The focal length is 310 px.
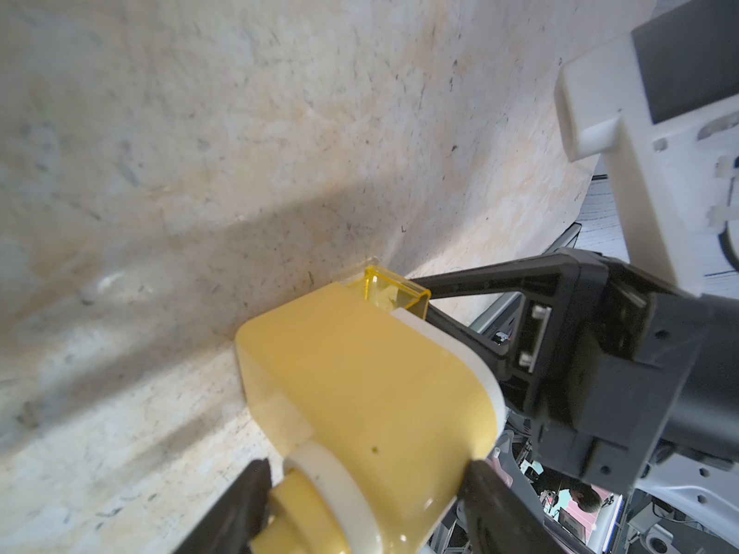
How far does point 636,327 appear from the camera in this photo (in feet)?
0.322

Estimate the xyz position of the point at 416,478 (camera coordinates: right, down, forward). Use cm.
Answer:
(1.1, 4.4, 7.3)

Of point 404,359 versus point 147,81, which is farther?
point 404,359

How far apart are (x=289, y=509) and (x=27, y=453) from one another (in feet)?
0.230

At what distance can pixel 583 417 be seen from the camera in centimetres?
10.5

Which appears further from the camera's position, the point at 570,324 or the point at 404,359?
the point at 570,324

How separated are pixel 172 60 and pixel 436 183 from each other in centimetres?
13.3

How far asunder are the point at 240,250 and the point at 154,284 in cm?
2.6

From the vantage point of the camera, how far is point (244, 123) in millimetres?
85

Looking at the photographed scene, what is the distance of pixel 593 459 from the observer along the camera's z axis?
10.4cm

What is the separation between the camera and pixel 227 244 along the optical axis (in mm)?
94

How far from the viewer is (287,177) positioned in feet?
0.333

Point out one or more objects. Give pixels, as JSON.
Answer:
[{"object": "clear yellow tray", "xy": [394, 293]}]

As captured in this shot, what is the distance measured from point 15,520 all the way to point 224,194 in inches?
3.93

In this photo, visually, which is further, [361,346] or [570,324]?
[570,324]

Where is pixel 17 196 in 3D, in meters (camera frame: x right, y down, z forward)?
(-0.069, -0.015, 0.058)

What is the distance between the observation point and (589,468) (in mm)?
105

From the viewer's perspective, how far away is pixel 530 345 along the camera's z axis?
131mm
